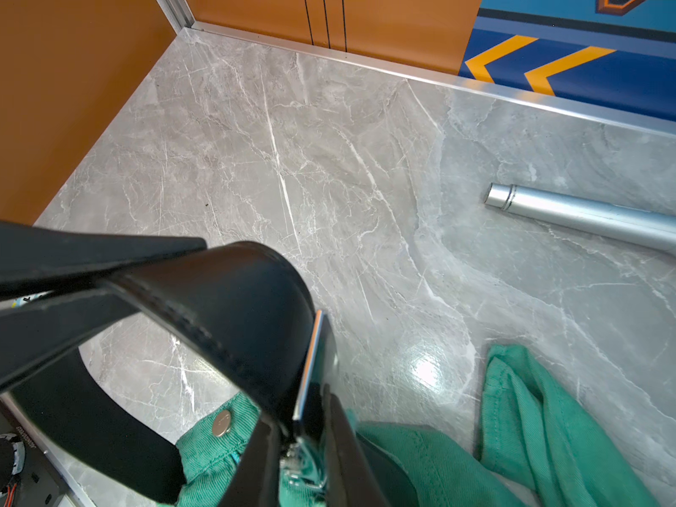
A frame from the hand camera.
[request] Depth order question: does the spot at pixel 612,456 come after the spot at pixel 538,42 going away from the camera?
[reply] no
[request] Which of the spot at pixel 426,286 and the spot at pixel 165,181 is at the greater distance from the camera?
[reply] the spot at pixel 165,181
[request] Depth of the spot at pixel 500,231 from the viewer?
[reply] 385 mm
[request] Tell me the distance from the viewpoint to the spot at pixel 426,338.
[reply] 353 mm
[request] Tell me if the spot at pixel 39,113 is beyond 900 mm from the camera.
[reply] no
